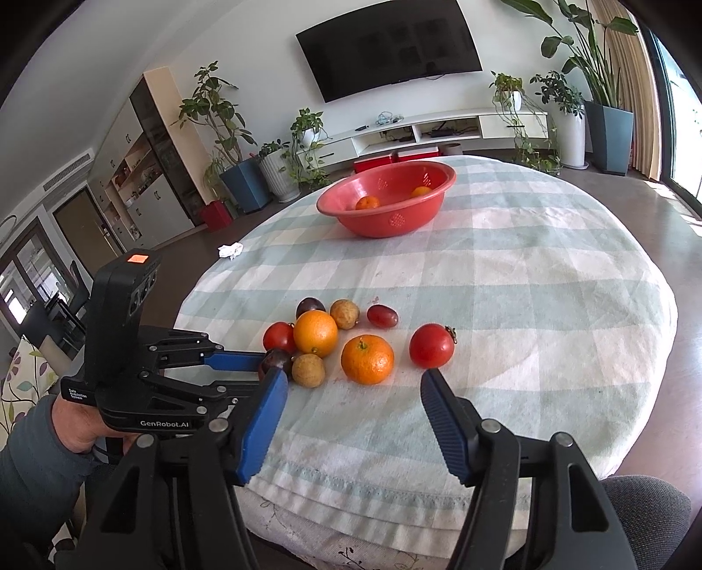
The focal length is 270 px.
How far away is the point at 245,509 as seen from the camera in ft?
0.455

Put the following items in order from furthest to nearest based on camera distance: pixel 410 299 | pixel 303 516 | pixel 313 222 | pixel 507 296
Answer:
pixel 313 222 → pixel 410 299 → pixel 507 296 → pixel 303 516

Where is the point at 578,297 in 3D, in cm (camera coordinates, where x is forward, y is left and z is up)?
(17.4, -19.8, 0.6)

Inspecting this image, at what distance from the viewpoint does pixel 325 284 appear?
31.1 cm

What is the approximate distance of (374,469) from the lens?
0.465 feet

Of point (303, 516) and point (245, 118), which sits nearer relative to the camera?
point (303, 516)

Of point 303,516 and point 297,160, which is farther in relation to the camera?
point 297,160

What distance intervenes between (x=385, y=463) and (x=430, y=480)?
31 millimetres

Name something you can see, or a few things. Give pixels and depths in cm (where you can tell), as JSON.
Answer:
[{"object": "checked tablecloth", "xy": [527, 285], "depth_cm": 20.7}, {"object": "long white media console", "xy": [443, 132], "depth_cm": 172.0}, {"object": "crumpled white tissue", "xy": [231, 251], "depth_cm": 46.0}, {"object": "dark blue planter", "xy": [608, 132]}]

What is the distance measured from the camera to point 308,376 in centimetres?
19.7

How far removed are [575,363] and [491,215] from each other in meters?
0.234

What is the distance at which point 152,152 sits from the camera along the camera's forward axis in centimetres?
239.7

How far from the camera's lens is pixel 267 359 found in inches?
8.24

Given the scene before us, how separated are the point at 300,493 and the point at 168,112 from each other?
142.08 inches

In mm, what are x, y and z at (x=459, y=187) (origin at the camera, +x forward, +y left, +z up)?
(396, -179, 195)

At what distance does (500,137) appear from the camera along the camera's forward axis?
1420 millimetres

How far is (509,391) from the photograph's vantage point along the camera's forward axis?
0.149 metres

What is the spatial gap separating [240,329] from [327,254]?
0.152m
